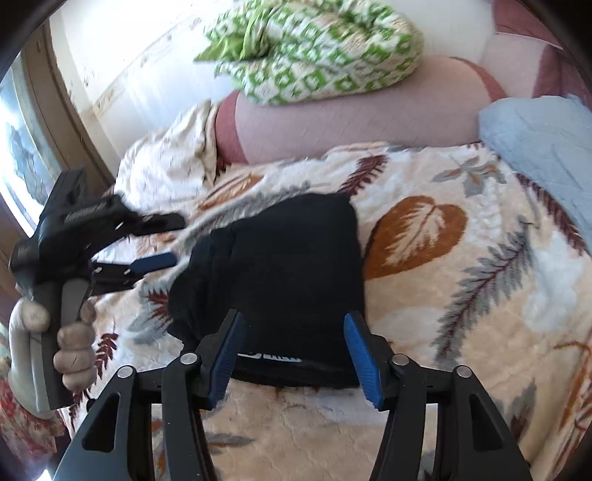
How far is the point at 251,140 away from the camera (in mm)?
496

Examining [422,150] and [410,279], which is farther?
[422,150]

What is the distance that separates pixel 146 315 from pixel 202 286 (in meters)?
0.150

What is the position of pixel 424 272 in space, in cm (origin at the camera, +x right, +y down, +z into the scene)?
(13.6, 1.8, 20.6)

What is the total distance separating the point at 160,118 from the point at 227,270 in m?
1.522

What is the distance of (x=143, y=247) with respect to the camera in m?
0.409

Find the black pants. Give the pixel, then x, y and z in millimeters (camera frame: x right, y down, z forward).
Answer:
(281, 273), at (-10, 16, 185)

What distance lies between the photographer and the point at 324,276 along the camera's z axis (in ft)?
0.552

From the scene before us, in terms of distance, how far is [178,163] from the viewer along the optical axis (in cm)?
47.1

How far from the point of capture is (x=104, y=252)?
47.5 centimetres

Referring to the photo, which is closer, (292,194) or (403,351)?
(403,351)

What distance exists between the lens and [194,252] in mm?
261

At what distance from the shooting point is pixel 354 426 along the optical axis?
128 millimetres

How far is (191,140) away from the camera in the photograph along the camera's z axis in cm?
51.2

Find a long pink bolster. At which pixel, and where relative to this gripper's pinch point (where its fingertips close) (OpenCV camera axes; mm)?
(352, 122), offset (126, -319, 286)

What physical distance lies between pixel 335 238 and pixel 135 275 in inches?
8.32

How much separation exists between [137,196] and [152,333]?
0.435 meters

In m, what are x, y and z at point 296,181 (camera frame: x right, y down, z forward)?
(0.007, -0.135, 0.402)

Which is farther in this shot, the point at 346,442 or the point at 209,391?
the point at 346,442

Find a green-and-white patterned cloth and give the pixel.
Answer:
(315,51)
